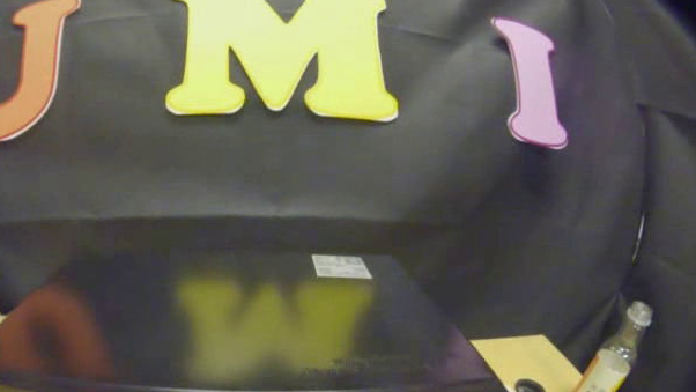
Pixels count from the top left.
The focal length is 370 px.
- the spot at (x=43, y=289) z distance from camera (centimeters): 20.4
- farther target (the spot at (x=130, y=382), the spot at (x=156, y=165)): spot at (x=156, y=165)
- the spot at (x=80, y=45) camera distance (centimeters): 42.5
- the spot at (x=319, y=156) depth value (centimeters): 55.2
- true distance the spot at (x=80, y=45) to the spot at (x=319, y=156) (centimeters): 42.6
- the spot at (x=362, y=115) distance to camera (centimeters): 56.5
- real distance the spot at (x=161, y=303) to the spot at (x=130, y=382) (centimeters): 8.9
